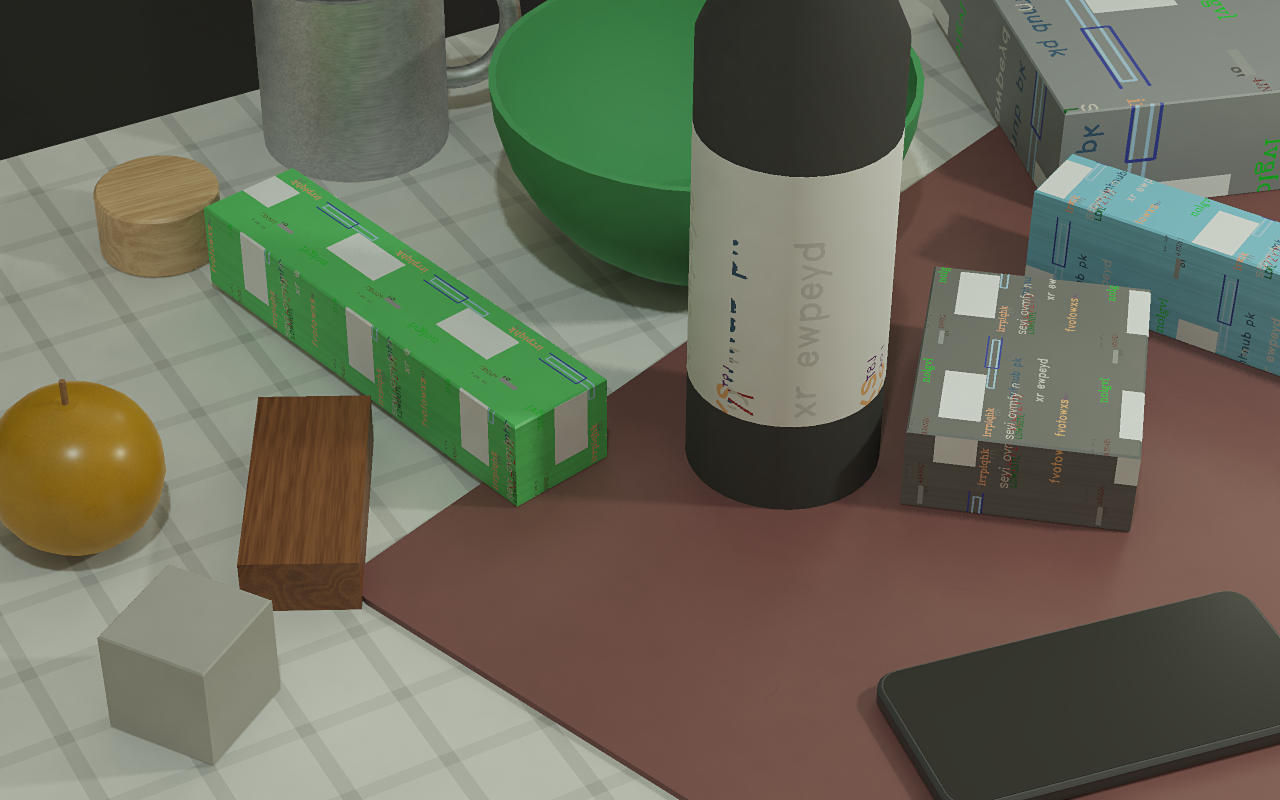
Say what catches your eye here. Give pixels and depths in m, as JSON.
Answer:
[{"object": "cylinder", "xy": [155, 215], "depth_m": 1.146}]

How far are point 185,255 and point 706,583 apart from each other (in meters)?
0.296

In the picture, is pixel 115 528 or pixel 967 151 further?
pixel 967 151

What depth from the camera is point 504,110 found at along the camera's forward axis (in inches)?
43.83

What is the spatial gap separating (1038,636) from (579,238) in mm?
269

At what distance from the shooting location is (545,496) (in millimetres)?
1042

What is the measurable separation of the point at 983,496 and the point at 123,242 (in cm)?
38.3

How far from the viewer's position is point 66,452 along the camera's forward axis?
3.211ft

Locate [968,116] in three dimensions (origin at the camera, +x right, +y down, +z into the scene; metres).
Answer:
(0.153, -0.132, 1.269)

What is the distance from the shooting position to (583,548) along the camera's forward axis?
3.341ft

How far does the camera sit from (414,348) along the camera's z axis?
1.052 m

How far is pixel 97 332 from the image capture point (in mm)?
1129

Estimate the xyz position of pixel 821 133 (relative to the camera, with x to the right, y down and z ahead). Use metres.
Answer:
(0.062, -0.091, 0.935)

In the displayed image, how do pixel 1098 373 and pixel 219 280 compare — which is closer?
pixel 1098 373

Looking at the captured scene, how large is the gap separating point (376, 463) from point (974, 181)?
1.056ft

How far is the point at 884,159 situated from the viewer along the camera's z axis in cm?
95.7

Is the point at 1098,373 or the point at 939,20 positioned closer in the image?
the point at 1098,373

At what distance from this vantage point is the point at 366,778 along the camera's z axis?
92.7cm
